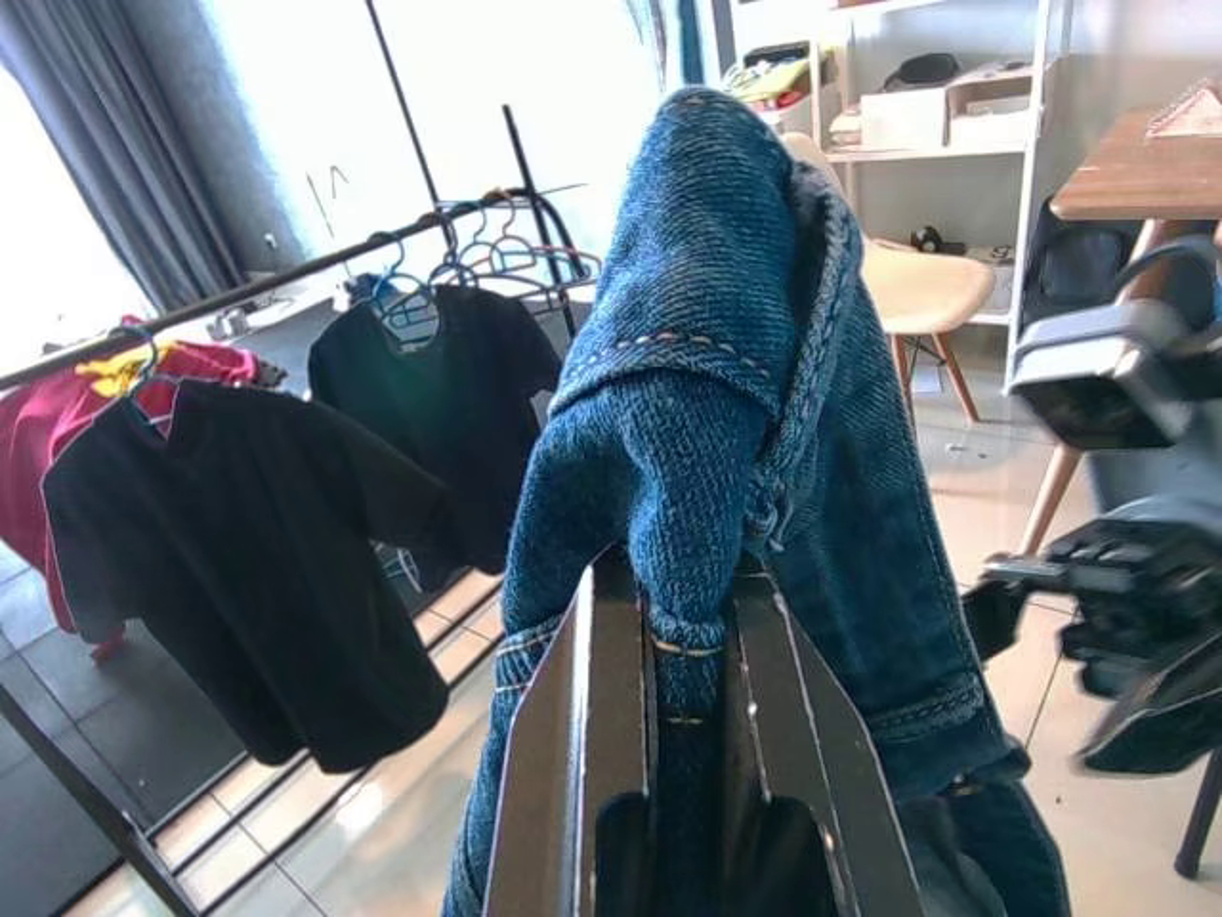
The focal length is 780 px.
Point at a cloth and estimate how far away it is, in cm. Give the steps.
Pixel: (222, 533)
Endpoints: (188, 673), (360, 427)
Span in the image = √((360 − 188)² + (673 − 427)²) = 300 px
Physical span ≈ 35.3 cm
Depth = focal length × physical span / span in the image = 780 × 35.3 / 300 = 91.8 cm
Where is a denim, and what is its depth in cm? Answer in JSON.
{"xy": [728, 409], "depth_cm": 8.9}
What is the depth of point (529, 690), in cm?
7.6
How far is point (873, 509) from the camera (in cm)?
13.2
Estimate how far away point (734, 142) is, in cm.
11.6
